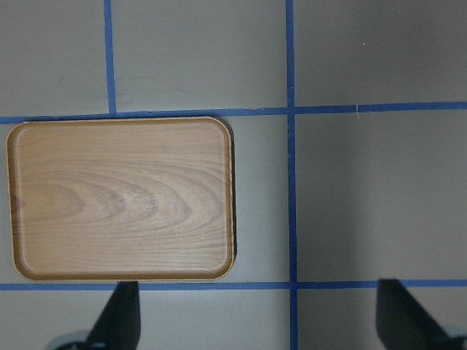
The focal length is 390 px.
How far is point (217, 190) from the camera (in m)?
0.530
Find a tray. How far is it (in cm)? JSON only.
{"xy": [118, 200], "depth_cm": 53.8}
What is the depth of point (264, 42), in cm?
51.6
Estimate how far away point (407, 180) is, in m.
0.519
